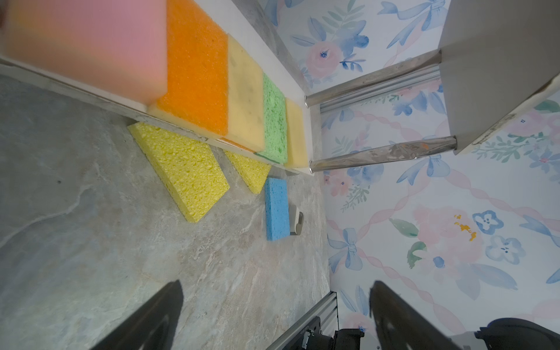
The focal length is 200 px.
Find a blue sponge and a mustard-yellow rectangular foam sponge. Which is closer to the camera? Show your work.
Blue sponge: at (275, 185), depth ≈ 42.2 cm
Mustard-yellow rectangular foam sponge: at (298, 161), depth ≈ 36.0 cm
Depths: 36.0 < 42.2
Answer: mustard-yellow rectangular foam sponge
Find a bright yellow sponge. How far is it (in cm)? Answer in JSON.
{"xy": [253, 170], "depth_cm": 35.6}
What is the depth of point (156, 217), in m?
0.218
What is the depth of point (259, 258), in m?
0.367
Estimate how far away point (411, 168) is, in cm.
69.4
